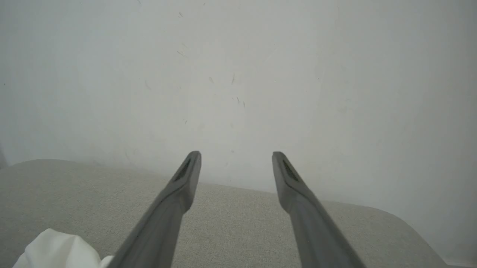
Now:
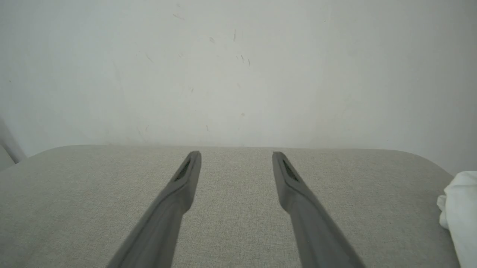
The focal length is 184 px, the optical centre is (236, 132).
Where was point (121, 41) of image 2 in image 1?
[123, 67]
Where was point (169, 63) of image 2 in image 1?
[167, 95]
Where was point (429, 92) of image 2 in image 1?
[415, 154]
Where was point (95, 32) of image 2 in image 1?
[99, 55]
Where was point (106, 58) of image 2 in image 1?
[106, 80]
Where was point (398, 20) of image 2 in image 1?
[387, 85]
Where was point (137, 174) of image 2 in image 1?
[112, 211]
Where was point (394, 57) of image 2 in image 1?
[382, 119]
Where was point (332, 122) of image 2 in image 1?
[319, 171]
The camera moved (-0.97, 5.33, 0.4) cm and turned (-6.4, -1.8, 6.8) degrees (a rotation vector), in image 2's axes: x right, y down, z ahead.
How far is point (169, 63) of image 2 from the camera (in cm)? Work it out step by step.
In image 1: (167, 95)
Lens distortion: small
Corrected for the turn = (167, 95) rotated by (6.4, 1.8, -6.8) degrees = (167, 82)
Disparity in y = 82 − 63 = 19 px
Pixels from centre = 82 − 132 = -50 px
Depth = (focal length × move down − pixels from centre × move ahead) ÷ disparity = (184 × 5.33 − (-50) × 0.4) ÷ 19 = (980.72 − (-20)) ÷ 19 = 1000.72 ÷ 19 = 52.7 cm
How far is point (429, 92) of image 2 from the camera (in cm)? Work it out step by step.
In image 1: (415, 154)
Lens distortion: too large to triangulate
Depth by eye ≈ 44.9 cm
